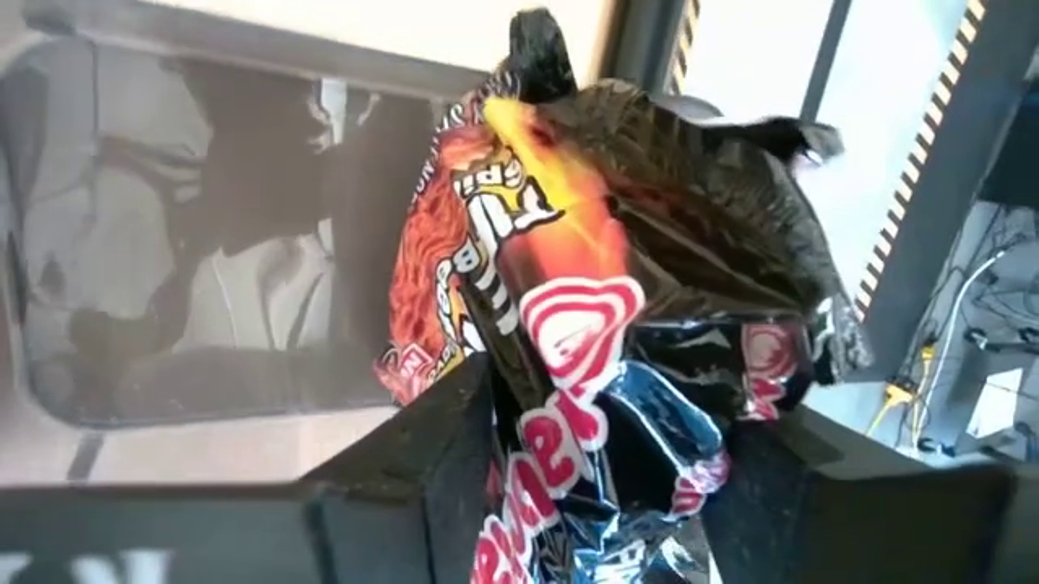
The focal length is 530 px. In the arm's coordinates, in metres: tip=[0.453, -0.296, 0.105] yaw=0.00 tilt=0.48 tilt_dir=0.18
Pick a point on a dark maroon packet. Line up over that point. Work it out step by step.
Dark maroon packet: pixel (617, 309)
Going straight down, the gripper lands at: (417, 269)
Offset right in the image ≈ -0.007 m (measured in the arm's xy plane; from this camera angle, the point appears right of the landing spot)
Offset up in the image ≈ 0.023 m (measured in the arm's xy plane; from this camera angle, the point appears below the landing spot)
Image right, in the arm's axes = (cos(yaw), sin(yaw)) = (cos(0.00), sin(0.00)) = (1.000, 0.000)
Image up, in the arm's axes = (-sin(yaw), cos(yaw)) = (0.000, 1.000)
Move = offset right × image right + offset up × image up = -0.007 × (1.000, 0.000) + 0.023 × (0.000, 1.000) = (-0.007, 0.023) m
Target = tip + move = (0.453, -0.296) + (-0.007, 0.023) = (0.446, -0.273) m
Distance to move = √((-0.007)² + 0.023²) = 0.024 m
Lined up before moving (within 0.02 m)? 0.024 ≥ 0.02, so no
